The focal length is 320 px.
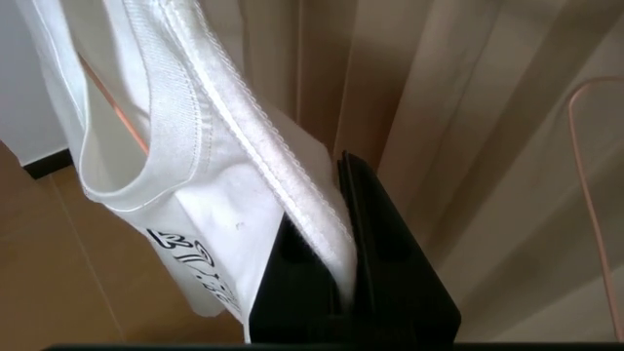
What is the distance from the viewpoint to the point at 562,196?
0.525 meters

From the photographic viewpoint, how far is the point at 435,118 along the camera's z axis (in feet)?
2.093

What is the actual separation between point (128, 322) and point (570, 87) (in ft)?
4.632

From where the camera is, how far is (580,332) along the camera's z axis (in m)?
0.612

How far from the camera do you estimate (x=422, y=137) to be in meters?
0.691

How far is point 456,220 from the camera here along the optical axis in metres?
0.739

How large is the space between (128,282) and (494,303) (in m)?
1.279

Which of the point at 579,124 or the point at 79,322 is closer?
the point at 579,124

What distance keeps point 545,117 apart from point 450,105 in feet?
0.532

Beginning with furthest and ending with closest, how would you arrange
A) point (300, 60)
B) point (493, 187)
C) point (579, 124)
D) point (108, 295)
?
point (108, 295), point (300, 60), point (493, 187), point (579, 124)

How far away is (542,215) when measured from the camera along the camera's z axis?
0.570m

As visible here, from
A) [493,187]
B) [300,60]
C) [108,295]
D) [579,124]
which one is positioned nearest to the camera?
[579,124]

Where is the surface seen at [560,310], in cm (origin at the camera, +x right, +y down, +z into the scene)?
(50.2, 27.3, 62.3)

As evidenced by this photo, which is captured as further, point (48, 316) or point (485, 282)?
point (48, 316)

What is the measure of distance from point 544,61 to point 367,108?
38.8cm

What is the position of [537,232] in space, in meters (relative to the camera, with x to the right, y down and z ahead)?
(0.435, 0.109, 0.596)

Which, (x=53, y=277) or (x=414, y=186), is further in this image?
(x=53, y=277)

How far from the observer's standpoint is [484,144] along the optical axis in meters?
0.590

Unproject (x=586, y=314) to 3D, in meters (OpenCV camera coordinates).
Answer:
(0.520, 0.263, 0.584)

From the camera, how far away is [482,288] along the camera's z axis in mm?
799

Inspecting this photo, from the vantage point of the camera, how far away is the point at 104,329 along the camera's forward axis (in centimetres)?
111.3

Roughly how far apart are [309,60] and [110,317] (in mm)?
1153

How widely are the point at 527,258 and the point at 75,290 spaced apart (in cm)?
150.7
